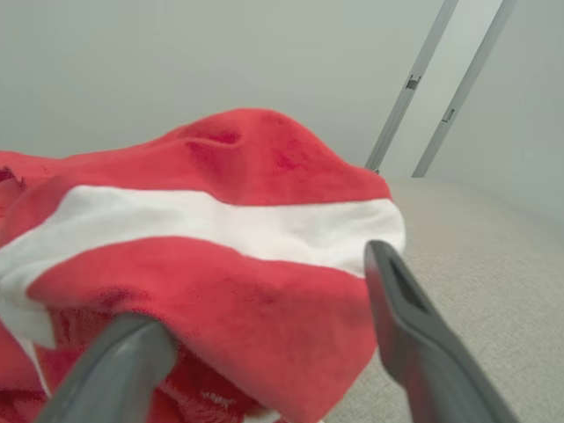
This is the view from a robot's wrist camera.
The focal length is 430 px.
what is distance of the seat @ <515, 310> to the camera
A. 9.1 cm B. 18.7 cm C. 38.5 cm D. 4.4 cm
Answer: C
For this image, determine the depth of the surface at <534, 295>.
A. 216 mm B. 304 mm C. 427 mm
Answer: C
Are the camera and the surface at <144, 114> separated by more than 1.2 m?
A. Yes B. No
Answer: B
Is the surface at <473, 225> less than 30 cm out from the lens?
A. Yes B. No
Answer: B
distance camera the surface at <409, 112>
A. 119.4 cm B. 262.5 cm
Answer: A
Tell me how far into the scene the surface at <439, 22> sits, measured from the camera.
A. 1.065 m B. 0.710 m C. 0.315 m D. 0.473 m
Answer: A
